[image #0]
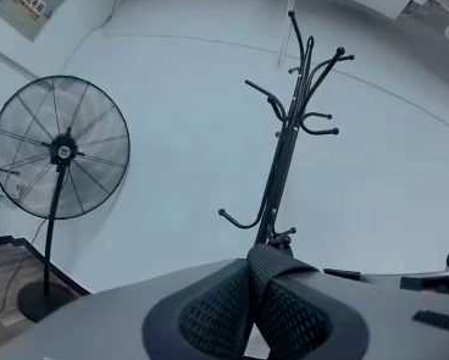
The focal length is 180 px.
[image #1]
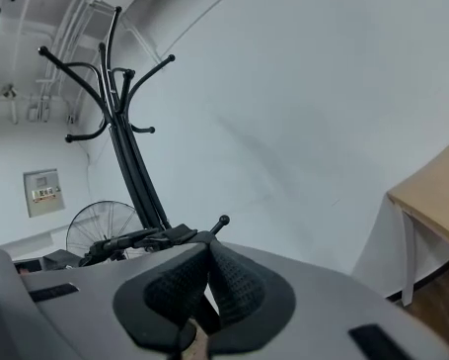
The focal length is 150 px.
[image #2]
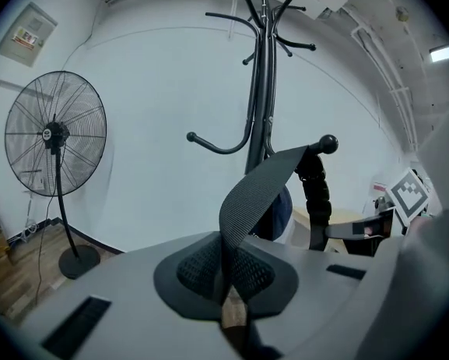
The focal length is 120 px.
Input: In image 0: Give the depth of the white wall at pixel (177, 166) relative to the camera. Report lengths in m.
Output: The depth at the white wall at pixel (177, 166) is 1.2 m.
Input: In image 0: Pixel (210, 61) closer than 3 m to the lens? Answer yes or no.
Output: Yes
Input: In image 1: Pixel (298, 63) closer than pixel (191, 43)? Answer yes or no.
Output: Yes
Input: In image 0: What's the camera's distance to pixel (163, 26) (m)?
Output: Measured from the camera, pixel (163, 26) is 1.3 m away.
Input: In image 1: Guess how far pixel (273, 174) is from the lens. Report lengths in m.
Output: The camera is separated from pixel (273, 174) by 0.7 m.
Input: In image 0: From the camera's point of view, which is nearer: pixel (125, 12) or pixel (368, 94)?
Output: Comparing pixel (125, 12) and pixel (368, 94), the smaller distance from the camera belongs to pixel (368, 94).
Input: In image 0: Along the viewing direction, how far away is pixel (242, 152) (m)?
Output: The depth of pixel (242, 152) is 1.1 m.
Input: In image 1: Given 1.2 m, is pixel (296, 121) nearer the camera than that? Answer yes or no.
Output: Yes
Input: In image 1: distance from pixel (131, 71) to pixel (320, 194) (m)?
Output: The Euclidean distance from pixel (131, 71) to pixel (320, 194) measures 0.8 m.
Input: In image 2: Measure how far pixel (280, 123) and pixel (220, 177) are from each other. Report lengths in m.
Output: The real-world distance between pixel (280, 123) and pixel (220, 177) is approximately 0.6 m.
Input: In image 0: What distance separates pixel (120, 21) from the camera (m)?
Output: The depth of pixel (120, 21) is 1.4 m.
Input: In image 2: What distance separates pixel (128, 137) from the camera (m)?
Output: Relative to the camera, pixel (128, 137) sits at a depth of 0.7 m.
